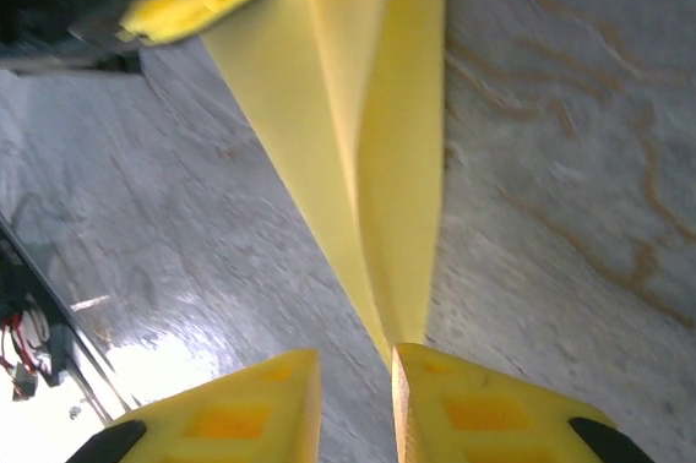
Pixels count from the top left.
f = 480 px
The side-to-side move that centers the gripper on the yellow paper at <330, 64> is 0.7 cm left.
For the fingers to point right at the yellow paper at <330, 64>, the wrist-cam view says move up.
The fingertips would come level with the yellow paper at <330, 64> after a forward move of 6.2 cm.
